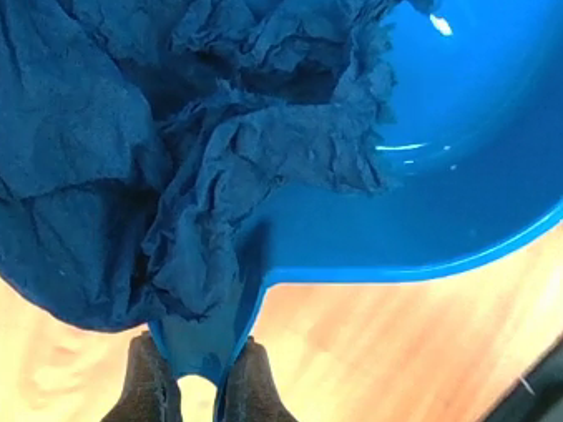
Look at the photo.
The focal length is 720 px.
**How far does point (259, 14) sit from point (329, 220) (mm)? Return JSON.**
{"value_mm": 35}

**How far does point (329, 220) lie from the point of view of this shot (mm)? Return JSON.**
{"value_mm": 118}

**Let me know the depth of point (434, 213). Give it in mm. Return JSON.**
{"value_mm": 116}

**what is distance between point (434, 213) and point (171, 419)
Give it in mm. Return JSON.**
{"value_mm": 52}

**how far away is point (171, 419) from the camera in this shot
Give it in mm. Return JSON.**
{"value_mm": 97}

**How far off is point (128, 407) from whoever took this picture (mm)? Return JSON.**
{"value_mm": 101}

